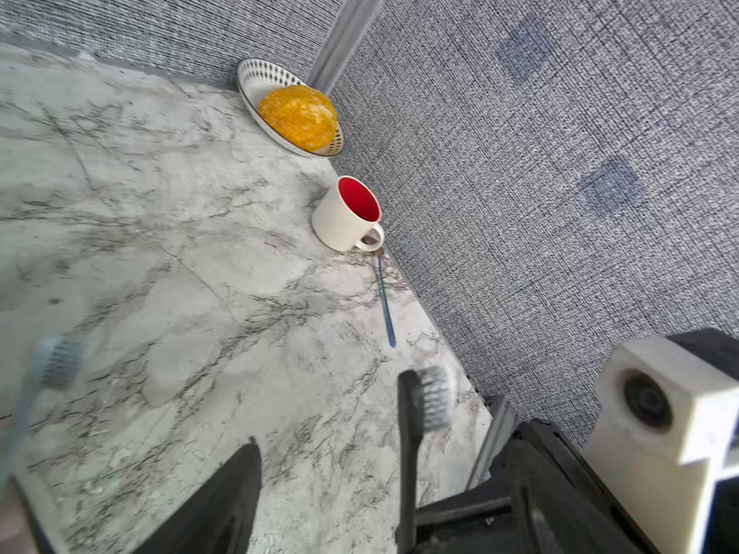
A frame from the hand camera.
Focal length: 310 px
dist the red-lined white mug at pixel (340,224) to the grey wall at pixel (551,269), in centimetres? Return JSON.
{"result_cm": 36.3}

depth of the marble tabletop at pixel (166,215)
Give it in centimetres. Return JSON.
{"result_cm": 35.0}

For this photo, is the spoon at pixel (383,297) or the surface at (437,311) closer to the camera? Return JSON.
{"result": "spoon at pixel (383,297)"}

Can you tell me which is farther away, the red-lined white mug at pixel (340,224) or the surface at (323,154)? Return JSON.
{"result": "surface at (323,154)"}

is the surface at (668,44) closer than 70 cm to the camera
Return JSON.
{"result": true}

